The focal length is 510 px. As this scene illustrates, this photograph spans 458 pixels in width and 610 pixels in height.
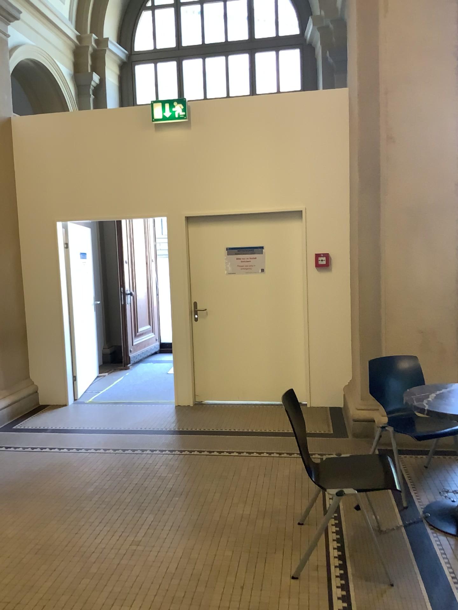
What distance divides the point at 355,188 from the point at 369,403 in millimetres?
1805

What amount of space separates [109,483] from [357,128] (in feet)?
11.0

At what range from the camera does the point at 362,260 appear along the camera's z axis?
4.23 meters

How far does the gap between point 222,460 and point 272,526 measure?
1034 millimetres

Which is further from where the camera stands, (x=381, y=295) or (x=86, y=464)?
(x=381, y=295)

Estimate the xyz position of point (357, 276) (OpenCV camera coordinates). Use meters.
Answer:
(1.09, -0.18, 4.28)

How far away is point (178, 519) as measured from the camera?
9.92 feet

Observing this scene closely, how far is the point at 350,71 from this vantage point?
13.9 feet

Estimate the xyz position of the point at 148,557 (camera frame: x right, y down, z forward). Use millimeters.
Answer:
(-417, 1351, 2648)

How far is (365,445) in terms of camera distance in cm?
399

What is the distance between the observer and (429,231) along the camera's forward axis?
154 inches

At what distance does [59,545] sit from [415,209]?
11.0 ft

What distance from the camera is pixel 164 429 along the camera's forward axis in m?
4.61

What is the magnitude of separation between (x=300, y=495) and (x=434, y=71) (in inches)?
127

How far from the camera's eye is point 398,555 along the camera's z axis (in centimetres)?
257

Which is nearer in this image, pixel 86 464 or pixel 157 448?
pixel 86 464

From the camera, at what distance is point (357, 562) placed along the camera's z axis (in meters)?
2.54

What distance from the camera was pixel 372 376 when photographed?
13.0 feet

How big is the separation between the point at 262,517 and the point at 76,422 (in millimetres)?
2447

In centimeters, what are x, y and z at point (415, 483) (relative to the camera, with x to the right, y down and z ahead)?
(122, 122, 333)
